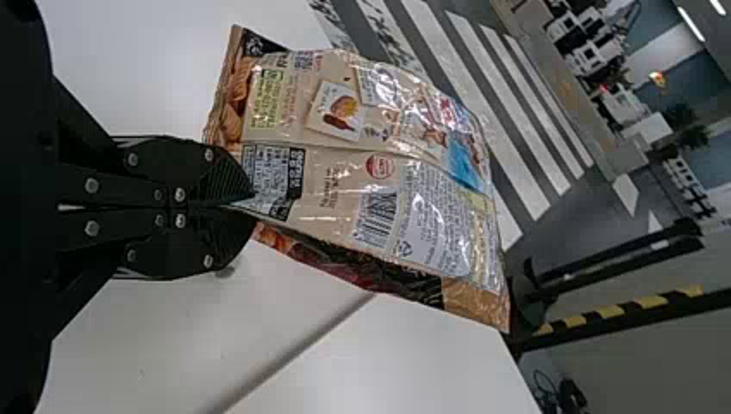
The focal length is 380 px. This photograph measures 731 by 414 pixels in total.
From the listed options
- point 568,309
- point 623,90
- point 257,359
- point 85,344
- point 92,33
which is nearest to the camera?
point 85,344

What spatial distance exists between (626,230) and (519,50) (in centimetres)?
293.9

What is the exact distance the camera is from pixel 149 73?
0.36 m

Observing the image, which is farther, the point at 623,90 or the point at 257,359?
the point at 623,90

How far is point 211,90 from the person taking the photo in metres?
0.40

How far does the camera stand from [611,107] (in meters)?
7.65

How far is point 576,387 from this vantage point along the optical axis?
2056mm

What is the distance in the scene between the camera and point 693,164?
10108 millimetres

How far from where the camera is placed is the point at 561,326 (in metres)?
2.07

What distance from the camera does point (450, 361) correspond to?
1.424ft

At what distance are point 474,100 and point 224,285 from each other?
3217 mm

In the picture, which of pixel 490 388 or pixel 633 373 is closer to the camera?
pixel 490 388

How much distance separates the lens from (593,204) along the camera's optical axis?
4.35 meters

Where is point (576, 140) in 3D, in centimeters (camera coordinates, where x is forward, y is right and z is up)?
(532.8, 293.7, 92.8)

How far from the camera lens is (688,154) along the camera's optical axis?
10.17m

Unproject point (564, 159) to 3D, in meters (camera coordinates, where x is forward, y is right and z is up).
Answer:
(4.353, 2.257, 0.536)

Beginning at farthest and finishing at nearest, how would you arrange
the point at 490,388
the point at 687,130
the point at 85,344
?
the point at 687,130, the point at 490,388, the point at 85,344

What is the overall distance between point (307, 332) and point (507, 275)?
209.2 centimetres

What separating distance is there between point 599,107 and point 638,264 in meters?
7.31

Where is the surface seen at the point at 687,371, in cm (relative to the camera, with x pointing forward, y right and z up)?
(173.4, 147.2, -77.7)

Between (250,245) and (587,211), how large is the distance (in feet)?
14.40

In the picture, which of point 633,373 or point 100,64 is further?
point 633,373

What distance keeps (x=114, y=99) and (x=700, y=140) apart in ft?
43.88
